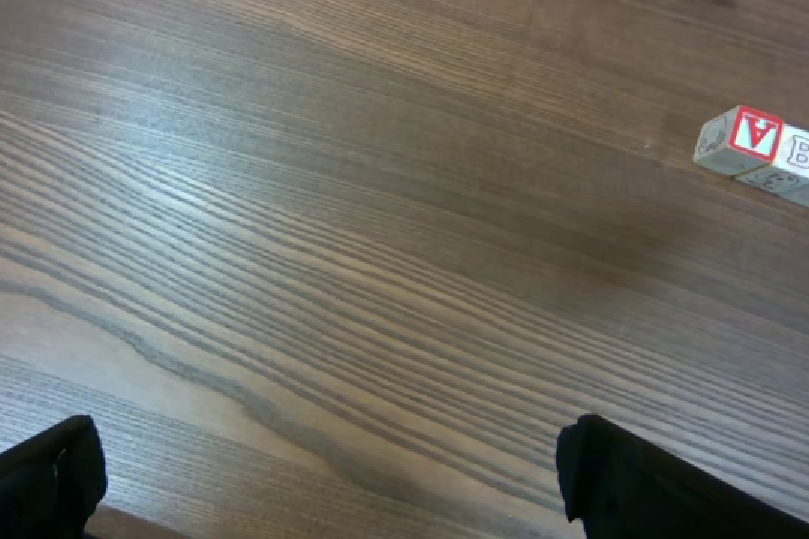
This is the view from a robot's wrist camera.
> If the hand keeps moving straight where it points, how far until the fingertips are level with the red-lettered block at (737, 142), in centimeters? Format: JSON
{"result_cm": 23.3}
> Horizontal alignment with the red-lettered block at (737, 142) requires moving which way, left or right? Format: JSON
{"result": "right"}
